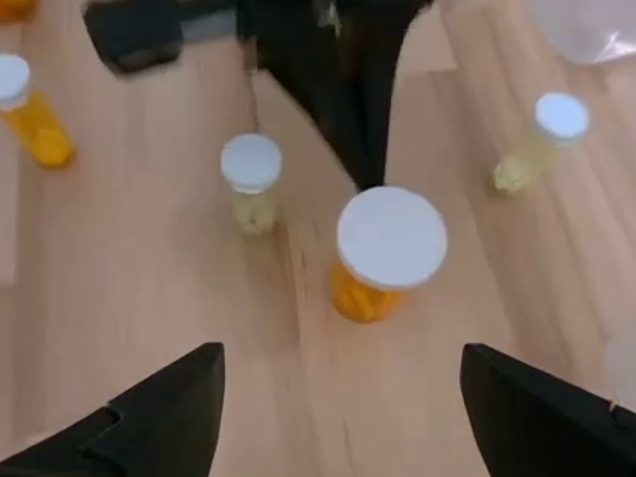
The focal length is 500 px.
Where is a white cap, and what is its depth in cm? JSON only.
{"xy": [391, 235], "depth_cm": 19.6}
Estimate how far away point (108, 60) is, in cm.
16.6
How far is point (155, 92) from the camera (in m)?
0.301
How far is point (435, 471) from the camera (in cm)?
23.4
